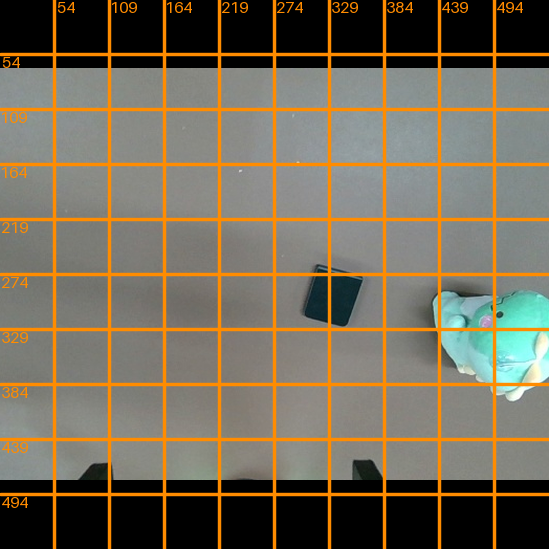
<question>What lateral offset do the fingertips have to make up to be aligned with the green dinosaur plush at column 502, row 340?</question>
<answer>295mm right.</answer>
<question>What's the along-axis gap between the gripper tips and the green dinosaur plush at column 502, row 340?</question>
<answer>Around 303mm forward.</answer>
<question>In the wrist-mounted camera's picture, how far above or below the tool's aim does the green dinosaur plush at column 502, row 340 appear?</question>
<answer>The green dinosaur plush at column 502, row 340 is 3mm up.</answer>
